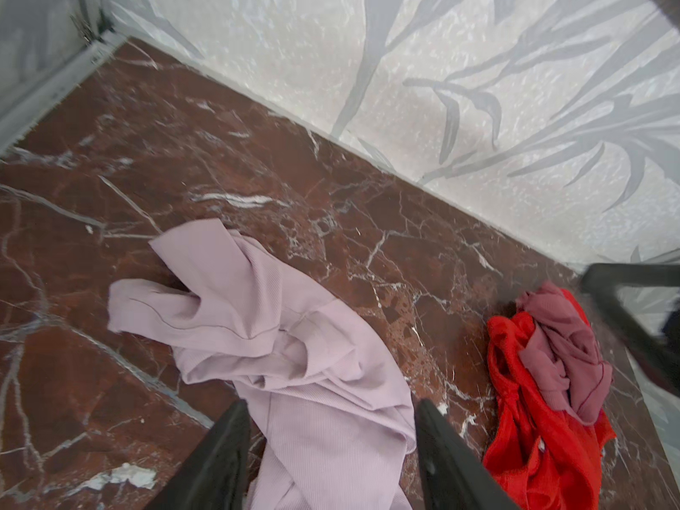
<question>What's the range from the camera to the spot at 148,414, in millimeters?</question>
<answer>Roughly 248 mm from the viewpoint.</answer>
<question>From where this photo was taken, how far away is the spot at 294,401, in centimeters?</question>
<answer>I'd say 28.2 cm.</answer>
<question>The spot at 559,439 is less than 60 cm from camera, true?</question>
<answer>Yes.</answer>
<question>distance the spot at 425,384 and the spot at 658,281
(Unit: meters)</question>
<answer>About 0.292 m, straight-line.</answer>
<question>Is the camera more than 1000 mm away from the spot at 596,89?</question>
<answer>No.</answer>
